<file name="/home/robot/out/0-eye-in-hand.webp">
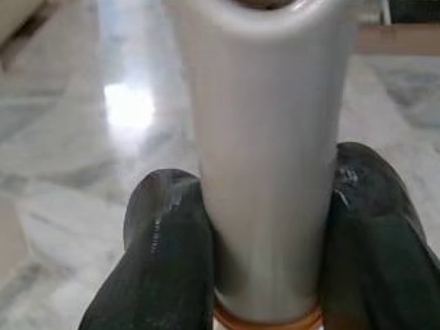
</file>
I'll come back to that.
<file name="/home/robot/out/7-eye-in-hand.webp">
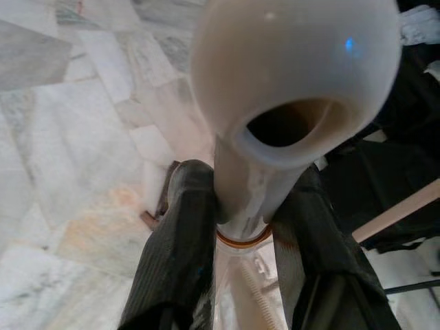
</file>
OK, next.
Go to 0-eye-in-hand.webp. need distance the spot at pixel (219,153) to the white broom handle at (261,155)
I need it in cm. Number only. 0.6
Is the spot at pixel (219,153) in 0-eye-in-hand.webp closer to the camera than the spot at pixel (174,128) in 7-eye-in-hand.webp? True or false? True.
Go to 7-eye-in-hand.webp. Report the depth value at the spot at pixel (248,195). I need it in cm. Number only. 7.1
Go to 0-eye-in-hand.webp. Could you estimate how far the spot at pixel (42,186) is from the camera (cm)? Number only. 123.7
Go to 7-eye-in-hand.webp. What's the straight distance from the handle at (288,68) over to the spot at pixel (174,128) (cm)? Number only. 96.3
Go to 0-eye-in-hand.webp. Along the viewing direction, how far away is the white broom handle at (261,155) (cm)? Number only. 6.9
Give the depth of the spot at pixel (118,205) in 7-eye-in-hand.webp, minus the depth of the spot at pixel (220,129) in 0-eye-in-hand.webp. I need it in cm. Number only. 73.9
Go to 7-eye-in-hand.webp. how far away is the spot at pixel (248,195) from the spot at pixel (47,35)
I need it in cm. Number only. 118.0
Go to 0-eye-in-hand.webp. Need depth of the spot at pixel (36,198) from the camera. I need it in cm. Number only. 119.9
